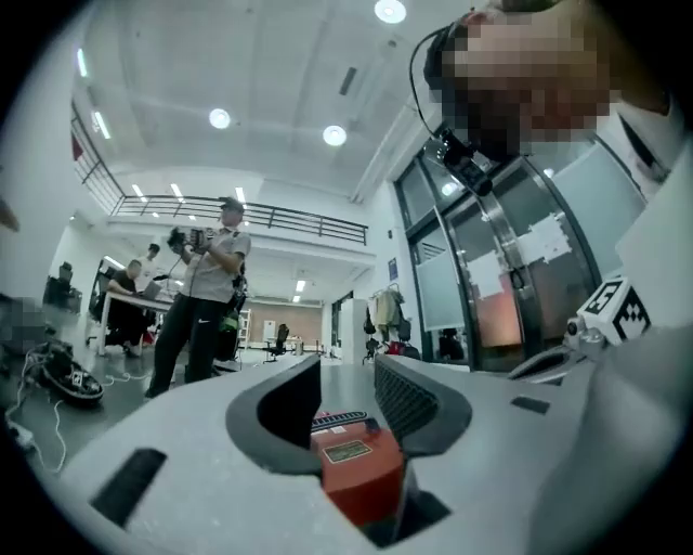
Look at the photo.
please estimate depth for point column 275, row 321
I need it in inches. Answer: 302.0 in
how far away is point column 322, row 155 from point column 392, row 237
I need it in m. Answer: 3.245 m
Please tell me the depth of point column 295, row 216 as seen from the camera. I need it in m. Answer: 4.339 m
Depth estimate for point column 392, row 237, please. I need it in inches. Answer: 147.0 in
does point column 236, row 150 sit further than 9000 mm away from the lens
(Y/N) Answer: N
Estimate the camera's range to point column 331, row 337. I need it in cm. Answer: 737.4 cm
